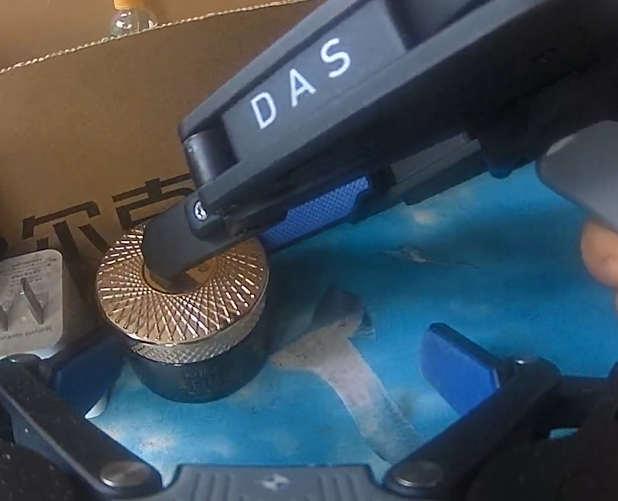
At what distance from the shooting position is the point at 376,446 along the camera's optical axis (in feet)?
0.527

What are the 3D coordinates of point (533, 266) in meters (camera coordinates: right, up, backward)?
(0.107, -0.009, -0.221)

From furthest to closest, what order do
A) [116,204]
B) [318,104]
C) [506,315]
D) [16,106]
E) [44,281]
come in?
1. [506,315]
2. [116,204]
3. [44,281]
4. [16,106]
5. [318,104]

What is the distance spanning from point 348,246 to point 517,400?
0.489 feet

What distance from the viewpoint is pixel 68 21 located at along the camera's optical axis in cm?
29.1

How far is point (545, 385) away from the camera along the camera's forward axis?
8.8cm

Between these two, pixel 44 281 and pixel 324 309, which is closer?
pixel 44 281

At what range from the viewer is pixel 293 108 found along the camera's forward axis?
0.078 meters

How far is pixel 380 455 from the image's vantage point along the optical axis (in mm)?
159

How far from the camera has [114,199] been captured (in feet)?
0.542

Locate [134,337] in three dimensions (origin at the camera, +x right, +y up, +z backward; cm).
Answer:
(-5.0, -2.6, -13.7)

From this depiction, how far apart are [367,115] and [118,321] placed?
0.340ft

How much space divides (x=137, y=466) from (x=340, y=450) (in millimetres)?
109

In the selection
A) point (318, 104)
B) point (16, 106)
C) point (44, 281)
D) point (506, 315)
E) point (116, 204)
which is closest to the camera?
point (318, 104)

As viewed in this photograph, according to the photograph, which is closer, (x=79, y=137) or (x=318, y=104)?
(x=318, y=104)

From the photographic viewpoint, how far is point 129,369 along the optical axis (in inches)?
6.96

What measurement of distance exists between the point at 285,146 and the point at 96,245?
12.3 centimetres

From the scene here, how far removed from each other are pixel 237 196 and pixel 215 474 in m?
0.052

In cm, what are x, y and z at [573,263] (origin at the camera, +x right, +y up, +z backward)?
(13.1, -0.8, -22.2)

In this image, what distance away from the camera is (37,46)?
0.953 ft

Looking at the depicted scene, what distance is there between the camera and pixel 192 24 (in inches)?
5.32

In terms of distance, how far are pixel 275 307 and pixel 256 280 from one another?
0.172 feet
